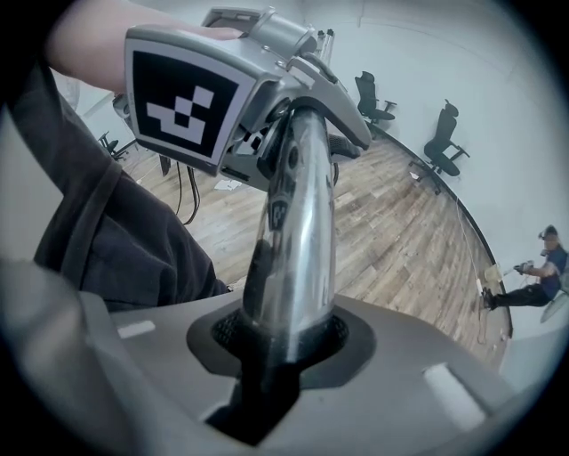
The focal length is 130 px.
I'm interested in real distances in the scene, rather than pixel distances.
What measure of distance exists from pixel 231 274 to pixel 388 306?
1071 millimetres

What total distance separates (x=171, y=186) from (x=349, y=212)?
1749mm

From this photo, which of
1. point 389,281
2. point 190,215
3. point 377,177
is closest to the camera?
point 389,281

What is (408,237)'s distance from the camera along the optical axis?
95.7 centimetres

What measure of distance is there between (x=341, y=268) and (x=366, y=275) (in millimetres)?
191

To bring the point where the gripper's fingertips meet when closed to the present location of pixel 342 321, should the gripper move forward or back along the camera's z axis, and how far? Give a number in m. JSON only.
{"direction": "back", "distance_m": 0.046}

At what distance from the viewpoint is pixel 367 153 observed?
1561mm

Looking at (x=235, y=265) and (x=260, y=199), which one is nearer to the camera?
(x=235, y=265)

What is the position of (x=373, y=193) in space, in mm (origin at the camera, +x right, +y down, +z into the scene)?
(891, -313, 1179)

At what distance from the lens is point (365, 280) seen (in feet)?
2.593

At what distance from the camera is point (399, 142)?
5.986 feet

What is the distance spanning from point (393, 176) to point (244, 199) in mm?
1759

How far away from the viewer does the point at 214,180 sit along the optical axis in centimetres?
117.5

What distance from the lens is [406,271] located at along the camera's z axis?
2.663ft

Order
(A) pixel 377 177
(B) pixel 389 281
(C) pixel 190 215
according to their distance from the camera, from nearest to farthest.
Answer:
(B) pixel 389 281
(C) pixel 190 215
(A) pixel 377 177

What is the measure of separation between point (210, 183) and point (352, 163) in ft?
5.095

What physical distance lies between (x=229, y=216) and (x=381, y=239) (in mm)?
1210

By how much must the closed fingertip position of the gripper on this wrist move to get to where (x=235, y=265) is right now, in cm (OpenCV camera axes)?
(-30.4, 20.5, 70.6)

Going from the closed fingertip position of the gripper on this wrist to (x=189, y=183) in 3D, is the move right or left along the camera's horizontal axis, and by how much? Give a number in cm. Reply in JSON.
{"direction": "left", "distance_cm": 93.7}

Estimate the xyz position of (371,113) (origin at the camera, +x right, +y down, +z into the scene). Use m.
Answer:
(1.493, -1.914, 1.676)

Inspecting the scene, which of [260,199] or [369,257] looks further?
[260,199]

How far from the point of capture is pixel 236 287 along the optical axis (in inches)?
29.46

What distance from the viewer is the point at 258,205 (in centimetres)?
104.6

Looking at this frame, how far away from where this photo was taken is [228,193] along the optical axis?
109.4cm

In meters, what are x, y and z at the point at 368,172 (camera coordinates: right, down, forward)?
(0.966, -0.605, 1.341)

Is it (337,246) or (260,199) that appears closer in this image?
(337,246)

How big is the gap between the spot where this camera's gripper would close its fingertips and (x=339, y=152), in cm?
14.7
